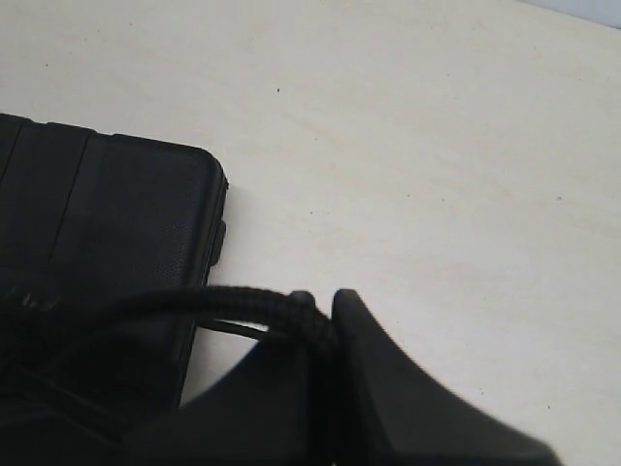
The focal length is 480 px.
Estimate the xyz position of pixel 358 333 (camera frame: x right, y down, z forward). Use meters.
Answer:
(0.009, 0.023, 0.092)

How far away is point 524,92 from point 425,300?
0.597 ft

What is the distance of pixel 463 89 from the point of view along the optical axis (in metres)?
0.37

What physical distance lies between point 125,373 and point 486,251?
23.9 centimetres

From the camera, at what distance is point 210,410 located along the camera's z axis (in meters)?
0.07

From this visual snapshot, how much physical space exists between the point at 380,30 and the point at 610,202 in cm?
21.3

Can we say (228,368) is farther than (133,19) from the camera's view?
No

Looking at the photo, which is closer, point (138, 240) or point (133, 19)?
point (138, 240)

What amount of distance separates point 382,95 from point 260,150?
10.2 centimetres

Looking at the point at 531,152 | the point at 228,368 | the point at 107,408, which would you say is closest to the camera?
the point at 107,408

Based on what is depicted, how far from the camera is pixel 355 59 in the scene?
36.9cm

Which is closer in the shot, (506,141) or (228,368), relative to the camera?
(228,368)

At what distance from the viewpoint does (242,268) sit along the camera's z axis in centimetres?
31.8

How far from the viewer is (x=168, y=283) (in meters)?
0.25

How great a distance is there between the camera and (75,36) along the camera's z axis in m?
0.36

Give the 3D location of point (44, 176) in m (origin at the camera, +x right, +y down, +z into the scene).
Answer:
(-0.143, -0.021, 0.260)

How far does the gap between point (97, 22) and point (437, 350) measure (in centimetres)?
33.9

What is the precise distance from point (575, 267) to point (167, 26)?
344mm

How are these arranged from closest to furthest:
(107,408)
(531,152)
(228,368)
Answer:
1. (107,408)
2. (228,368)
3. (531,152)

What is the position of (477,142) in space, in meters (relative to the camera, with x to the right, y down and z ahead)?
(0.125, -0.053, 0.356)

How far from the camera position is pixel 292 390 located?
0.07 metres

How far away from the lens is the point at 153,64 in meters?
0.36

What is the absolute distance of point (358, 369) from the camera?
7.9 centimetres
